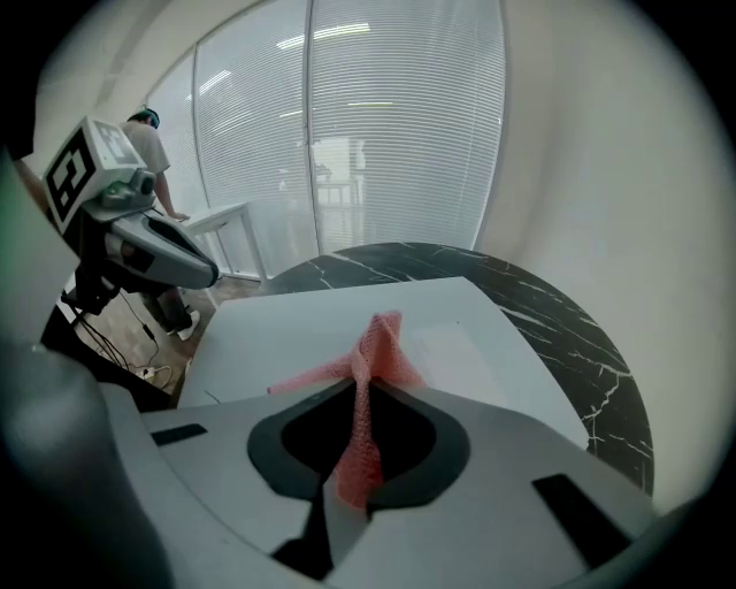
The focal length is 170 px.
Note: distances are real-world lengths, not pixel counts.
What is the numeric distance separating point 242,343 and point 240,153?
1.496 meters

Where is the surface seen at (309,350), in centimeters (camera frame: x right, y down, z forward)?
(-4.7, 4.8, 13.6)

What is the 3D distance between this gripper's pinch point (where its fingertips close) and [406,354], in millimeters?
48

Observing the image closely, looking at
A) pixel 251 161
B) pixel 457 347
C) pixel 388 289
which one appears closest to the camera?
pixel 457 347

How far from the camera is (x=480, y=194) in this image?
32.72 inches

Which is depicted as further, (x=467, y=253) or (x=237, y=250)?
(x=237, y=250)

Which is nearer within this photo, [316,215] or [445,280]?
[445,280]

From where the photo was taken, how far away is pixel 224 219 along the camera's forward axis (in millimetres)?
943

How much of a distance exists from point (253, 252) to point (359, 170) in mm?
1060

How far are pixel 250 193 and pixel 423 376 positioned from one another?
1541 mm

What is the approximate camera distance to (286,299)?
18.5 cm

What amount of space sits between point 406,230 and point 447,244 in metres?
0.288

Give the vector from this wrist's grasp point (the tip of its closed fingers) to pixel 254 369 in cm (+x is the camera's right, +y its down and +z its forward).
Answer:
(-8.2, 0.8, 1.1)

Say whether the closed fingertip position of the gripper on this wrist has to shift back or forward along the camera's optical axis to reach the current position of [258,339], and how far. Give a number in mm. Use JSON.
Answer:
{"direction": "forward", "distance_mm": 33}

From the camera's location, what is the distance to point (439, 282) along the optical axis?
219mm

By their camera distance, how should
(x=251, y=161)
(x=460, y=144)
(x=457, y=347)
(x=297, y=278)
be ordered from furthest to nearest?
1. (x=251, y=161)
2. (x=460, y=144)
3. (x=297, y=278)
4. (x=457, y=347)

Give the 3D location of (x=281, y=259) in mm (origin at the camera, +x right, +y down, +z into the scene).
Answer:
(-730, -283, 1380)

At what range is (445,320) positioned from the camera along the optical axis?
0.163 meters

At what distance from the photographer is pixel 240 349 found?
130 millimetres

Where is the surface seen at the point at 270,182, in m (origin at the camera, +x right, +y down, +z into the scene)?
(-0.665, -0.765, 0.995)

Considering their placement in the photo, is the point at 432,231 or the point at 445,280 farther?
the point at 432,231

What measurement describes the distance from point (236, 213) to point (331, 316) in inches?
54.56

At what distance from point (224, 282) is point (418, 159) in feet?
6.714

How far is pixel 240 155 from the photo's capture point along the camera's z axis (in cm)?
88.3

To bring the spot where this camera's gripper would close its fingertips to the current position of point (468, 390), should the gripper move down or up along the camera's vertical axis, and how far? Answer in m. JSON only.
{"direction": "down", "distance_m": 0.019}

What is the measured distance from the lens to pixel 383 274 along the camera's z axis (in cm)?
34.3

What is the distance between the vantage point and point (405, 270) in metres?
0.356
